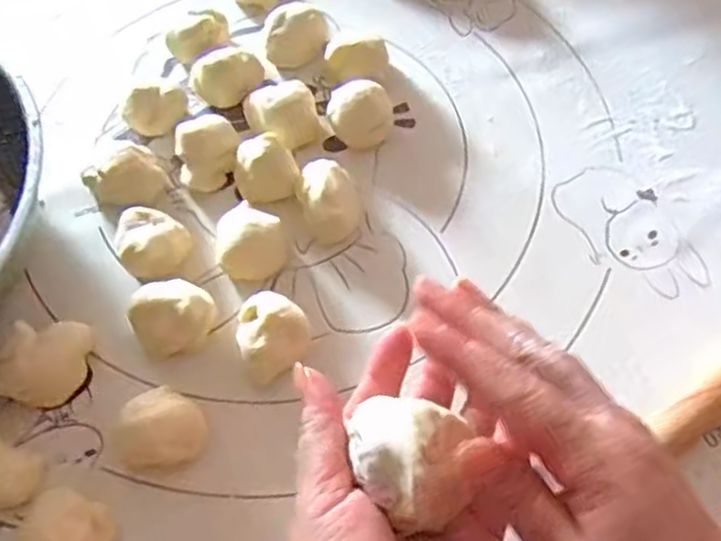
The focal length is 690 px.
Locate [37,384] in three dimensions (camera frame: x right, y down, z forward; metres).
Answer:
(-0.172, 0.061, 0.368)

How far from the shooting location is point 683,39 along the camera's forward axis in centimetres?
49.9

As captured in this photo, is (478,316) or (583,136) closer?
(478,316)

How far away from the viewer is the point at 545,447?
0.232 meters

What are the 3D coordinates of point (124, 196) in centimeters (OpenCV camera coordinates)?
(-14.6, -4.6, 42.9)

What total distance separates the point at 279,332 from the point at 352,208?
0.325 ft

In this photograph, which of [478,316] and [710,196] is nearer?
[478,316]

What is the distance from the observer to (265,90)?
17.87 inches

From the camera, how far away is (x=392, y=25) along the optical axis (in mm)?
518

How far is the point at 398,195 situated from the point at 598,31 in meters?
0.206

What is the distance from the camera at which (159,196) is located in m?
0.444

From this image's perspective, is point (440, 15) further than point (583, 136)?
Yes

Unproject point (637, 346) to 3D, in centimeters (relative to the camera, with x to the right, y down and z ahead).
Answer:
(15.4, 4.3, 38.5)

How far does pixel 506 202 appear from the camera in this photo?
437 millimetres

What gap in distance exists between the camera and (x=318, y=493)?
248mm

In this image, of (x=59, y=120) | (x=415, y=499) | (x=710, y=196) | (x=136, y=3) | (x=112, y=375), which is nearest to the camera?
(x=415, y=499)

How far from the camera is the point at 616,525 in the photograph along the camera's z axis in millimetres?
224

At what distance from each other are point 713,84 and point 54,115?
0.458 meters

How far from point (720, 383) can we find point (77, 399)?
34.7 centimetres

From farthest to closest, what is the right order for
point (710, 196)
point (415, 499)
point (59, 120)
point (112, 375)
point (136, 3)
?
point (136, 3) > point (59, 120) > point (710, 196) > point (112, 375) > point (415, 499)

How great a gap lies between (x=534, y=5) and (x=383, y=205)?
0.711 feet

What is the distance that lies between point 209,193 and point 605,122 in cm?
26.8

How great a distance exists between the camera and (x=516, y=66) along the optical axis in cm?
49.2
